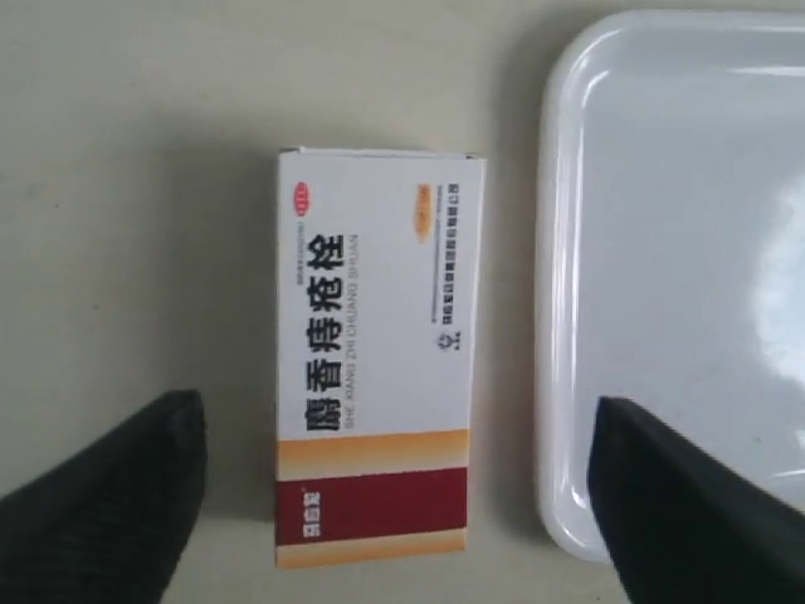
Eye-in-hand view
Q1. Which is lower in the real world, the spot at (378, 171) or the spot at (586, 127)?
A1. The spot at (586, 127)

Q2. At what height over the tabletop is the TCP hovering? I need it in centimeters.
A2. About 9.2 cm

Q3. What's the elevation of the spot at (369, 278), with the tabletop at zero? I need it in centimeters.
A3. About 3.1 cm

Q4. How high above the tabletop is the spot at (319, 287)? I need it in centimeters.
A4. About 3.0 cm

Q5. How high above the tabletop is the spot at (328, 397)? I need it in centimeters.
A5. About 3.1 cm

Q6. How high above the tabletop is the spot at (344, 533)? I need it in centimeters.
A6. About 3.1 cm

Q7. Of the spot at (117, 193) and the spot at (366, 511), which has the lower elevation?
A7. The spot at (117, 193)

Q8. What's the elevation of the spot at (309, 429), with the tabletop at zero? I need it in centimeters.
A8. About 3.1 cm

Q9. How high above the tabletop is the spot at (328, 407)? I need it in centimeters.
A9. About 3.1 cm

